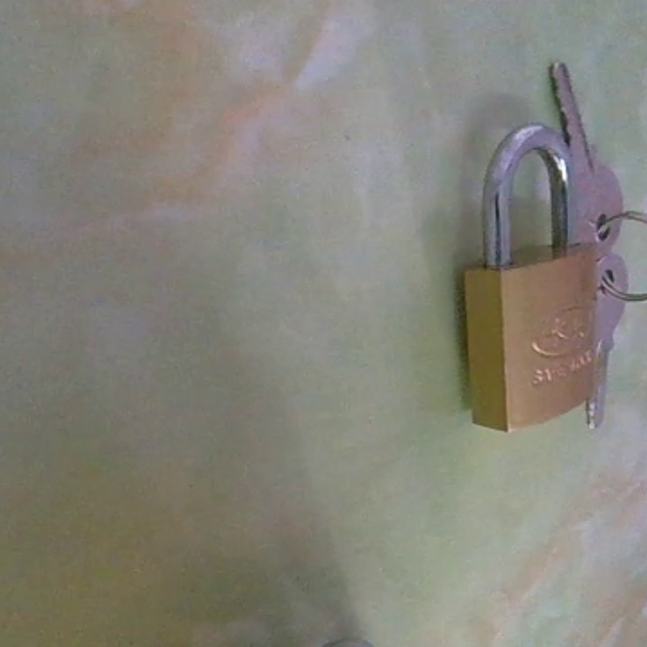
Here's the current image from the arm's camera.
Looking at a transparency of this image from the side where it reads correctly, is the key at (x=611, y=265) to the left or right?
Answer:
right
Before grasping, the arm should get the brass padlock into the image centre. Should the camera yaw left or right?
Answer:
right
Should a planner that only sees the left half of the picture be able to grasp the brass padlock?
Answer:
no
